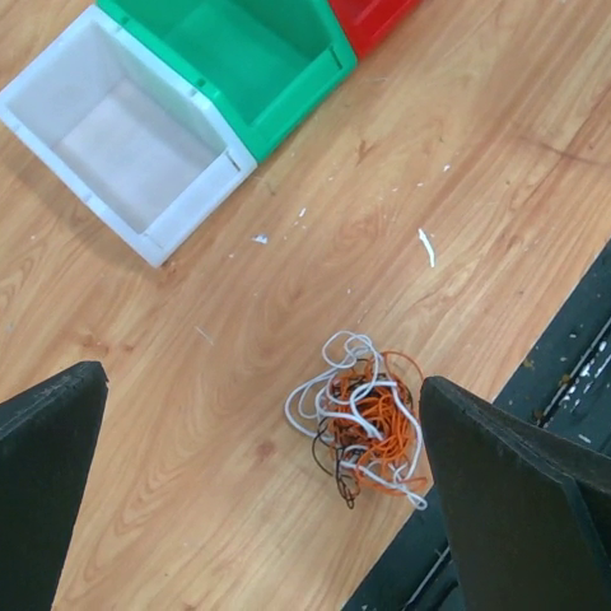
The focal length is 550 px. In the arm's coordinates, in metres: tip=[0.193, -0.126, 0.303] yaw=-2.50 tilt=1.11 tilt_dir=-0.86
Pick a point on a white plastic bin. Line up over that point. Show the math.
White plastic bin: pixel (120, 126)
Going straight down, the gripper lands at: (316, 421)
Gap right in the image ≈ -0.178 m
Gap up in the image ≈ 0.263 m
Image right, in the arm's axes = (cos(yaw), sin(yaw)) = (cos(-2.50), sin(-2.50)) = (-0.801, -0.598)
Image up, in the arm's axes = (-sin(yaw), cos(yaw)) = (0.598, -0.801)
Move = gap right * image right + gap up * image up = -0.178 * (-0.801, -0.598) + 0.263 * (0.598, -0.801) = (0.300, -0.104) m
Goal = tip + move = (0.193, -0.126) + (0.300, -0.104) = (0.493, -0.230) m
Length of the move = sqrt(0.300^2 + (-0.104)^2) = 0.318 m
Lined up already (within 0.02 m)? 0.318 >= 0.02, so no
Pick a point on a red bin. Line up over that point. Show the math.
Red bin: pixel (374, 26)
Going straight down, the gripper lands at: (316, 421)
Gap right in the image ≈ 0.051 m
Gap up in the image ≈ 0.317 m
Image right, in the arm's axes = (cos(yaw), sin(yaw)) = (cos(-2.50), sin(-2.50)) = (-0.801, -0.598)
Image up, in the arm's axes = (-sin(yaw), cos(yaw)) = (0.598, -0.801)
Move = gap right * image right + gap up * image up = 0.051 * (-0.801, -0.598) + 0.317 * (0.598, -0.801) = (0.149, -0.284) m
Goal = tip + move = (0.193, -0.126) + (0.149, -0.284) = (0.342, -0.410) m
Length of the move = sqrt(0.149^2 + (-0.284)^2) = 0.321 m
Lined up already (within 0.02 m)? 0.321 >= 0.02, so no
